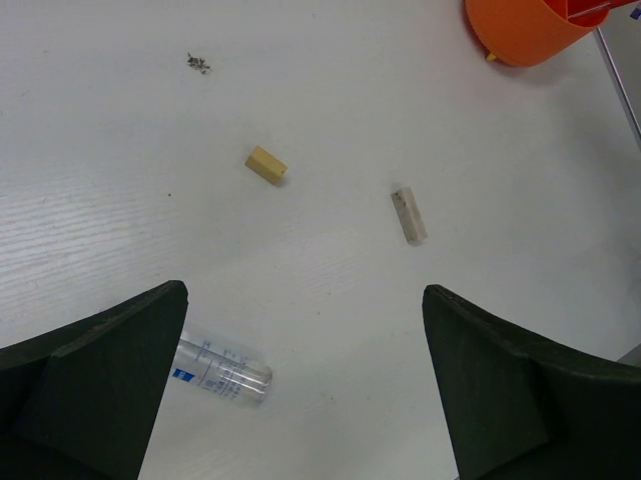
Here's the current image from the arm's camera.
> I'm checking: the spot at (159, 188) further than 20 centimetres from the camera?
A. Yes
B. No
A
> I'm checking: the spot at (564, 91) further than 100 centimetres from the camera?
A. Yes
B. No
B
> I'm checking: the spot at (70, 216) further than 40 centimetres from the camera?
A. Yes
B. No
B
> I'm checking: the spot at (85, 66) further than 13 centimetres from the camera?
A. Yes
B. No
A
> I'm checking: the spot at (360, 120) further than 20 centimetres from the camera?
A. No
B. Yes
B
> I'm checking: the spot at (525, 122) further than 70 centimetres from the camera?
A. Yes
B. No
B
